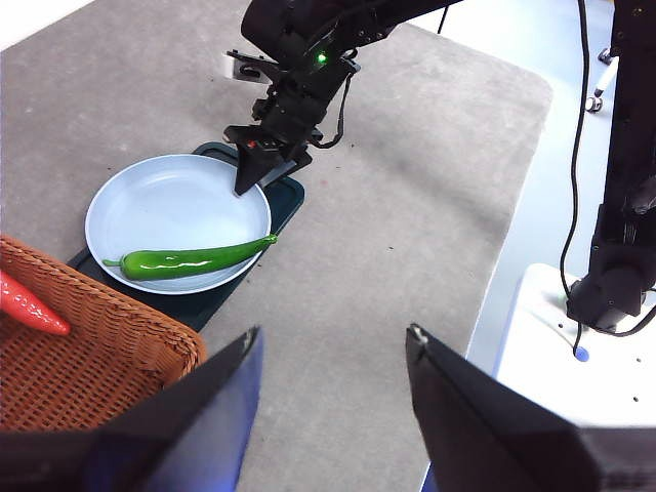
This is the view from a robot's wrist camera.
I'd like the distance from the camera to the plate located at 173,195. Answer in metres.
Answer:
about 0.581 metres
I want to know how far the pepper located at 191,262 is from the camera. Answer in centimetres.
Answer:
about 50.9 centimetres
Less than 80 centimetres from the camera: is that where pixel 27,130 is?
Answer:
yes
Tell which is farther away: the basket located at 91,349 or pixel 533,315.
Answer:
pixel 533,315
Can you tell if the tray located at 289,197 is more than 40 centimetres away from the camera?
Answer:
yes
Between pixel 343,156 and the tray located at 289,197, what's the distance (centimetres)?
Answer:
about 11.6 centimetres
